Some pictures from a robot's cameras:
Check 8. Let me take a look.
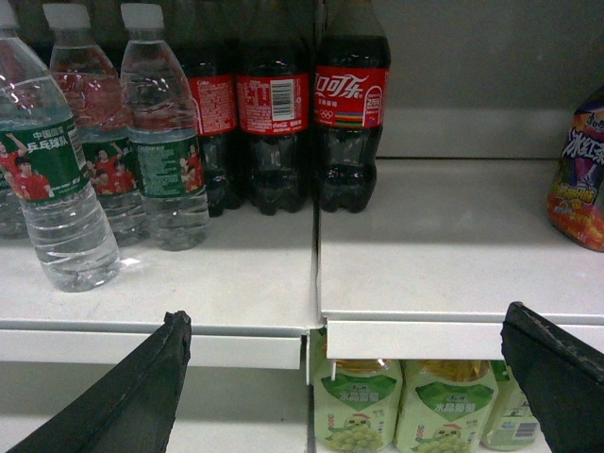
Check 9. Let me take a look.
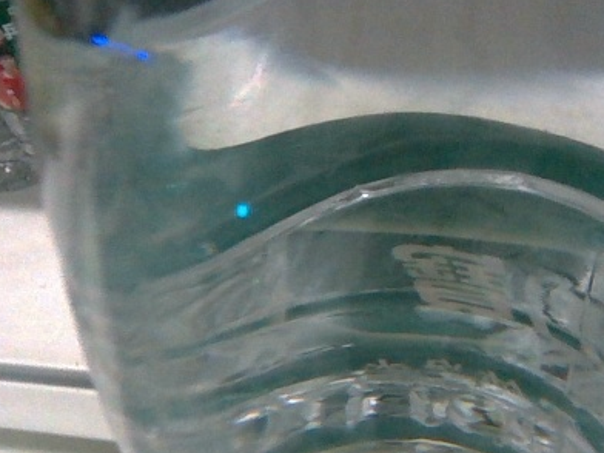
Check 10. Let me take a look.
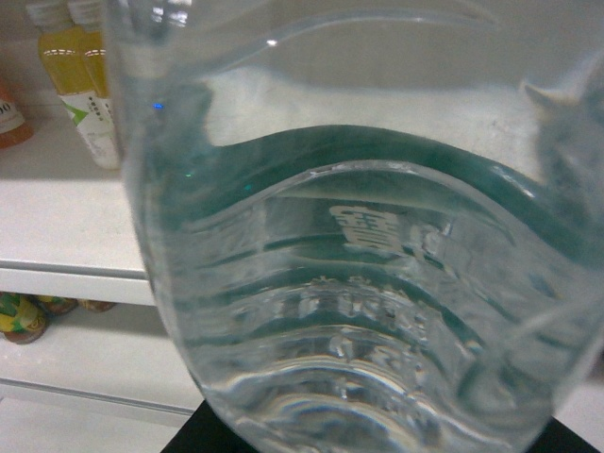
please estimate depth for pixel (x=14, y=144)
About 0.586 m
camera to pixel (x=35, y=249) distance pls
About 0.379 m
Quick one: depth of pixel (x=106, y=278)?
About 0.343 m
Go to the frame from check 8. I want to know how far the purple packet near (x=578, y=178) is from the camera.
About 0.372 m
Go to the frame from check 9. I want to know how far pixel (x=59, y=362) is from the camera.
About 0.279 m
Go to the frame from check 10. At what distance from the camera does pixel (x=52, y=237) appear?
About 0.391 m
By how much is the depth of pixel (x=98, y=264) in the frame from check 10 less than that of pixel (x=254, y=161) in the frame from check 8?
0.070 m
